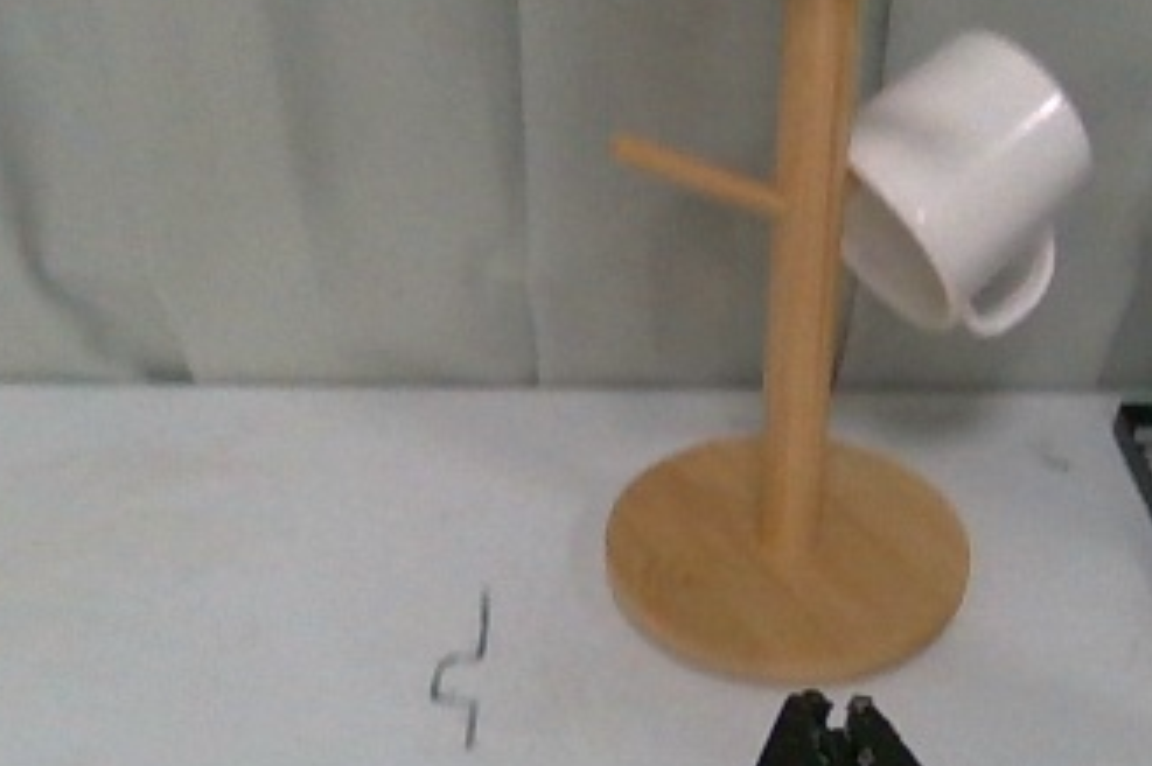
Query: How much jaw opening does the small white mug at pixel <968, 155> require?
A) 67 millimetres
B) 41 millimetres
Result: A
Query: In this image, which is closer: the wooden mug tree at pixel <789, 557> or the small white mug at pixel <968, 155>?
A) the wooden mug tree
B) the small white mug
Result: B
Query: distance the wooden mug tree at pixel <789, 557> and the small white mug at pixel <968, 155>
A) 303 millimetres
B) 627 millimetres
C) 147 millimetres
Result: C
